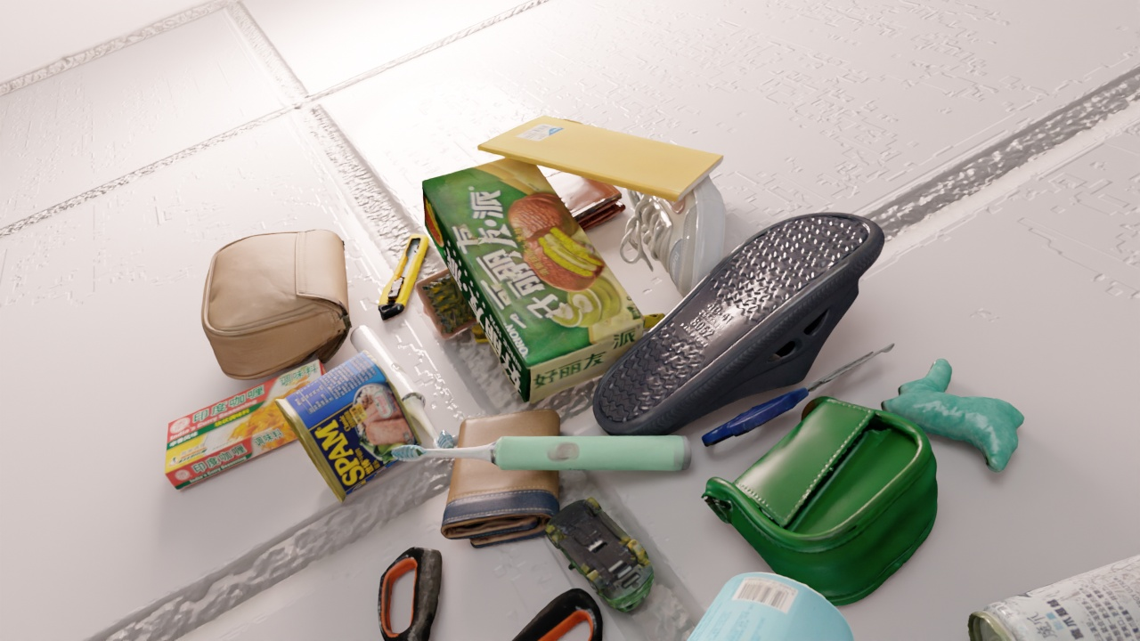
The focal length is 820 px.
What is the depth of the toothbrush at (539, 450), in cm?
61.5
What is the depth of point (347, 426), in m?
0.653
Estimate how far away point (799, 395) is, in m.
0.620
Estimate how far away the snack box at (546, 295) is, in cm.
74.6
